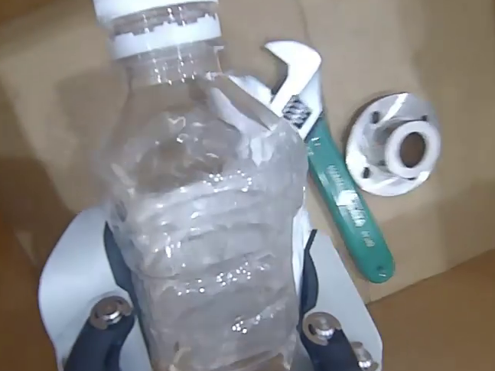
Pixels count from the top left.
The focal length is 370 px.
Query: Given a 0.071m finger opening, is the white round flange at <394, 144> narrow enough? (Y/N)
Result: Y
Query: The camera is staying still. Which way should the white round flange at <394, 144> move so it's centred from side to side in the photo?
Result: left
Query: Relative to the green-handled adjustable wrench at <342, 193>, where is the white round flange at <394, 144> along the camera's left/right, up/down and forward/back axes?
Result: right: 0.024m; up: 0.024m; back: 0.014m
